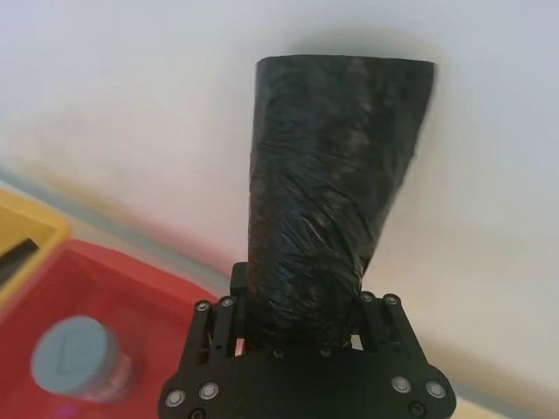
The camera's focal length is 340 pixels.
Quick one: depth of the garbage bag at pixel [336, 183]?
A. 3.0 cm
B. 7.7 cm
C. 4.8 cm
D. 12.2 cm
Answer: D
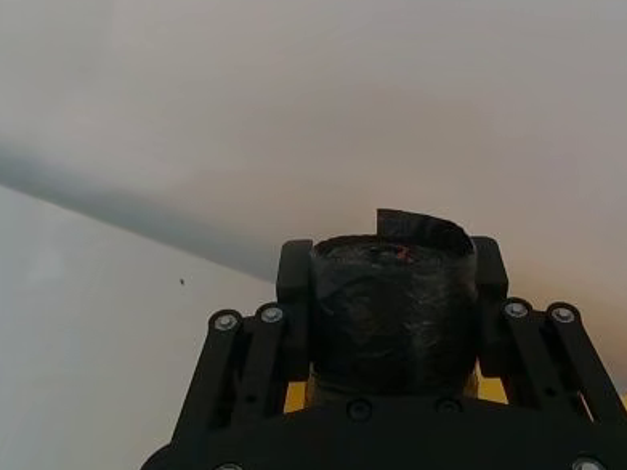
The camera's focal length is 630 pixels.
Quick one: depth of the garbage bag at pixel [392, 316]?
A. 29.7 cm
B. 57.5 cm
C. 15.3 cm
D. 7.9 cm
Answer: C
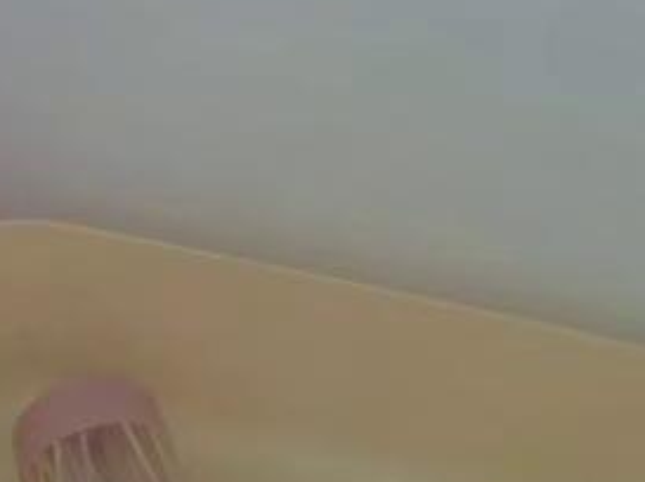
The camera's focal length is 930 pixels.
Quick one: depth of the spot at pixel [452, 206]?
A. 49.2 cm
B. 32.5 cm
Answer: B
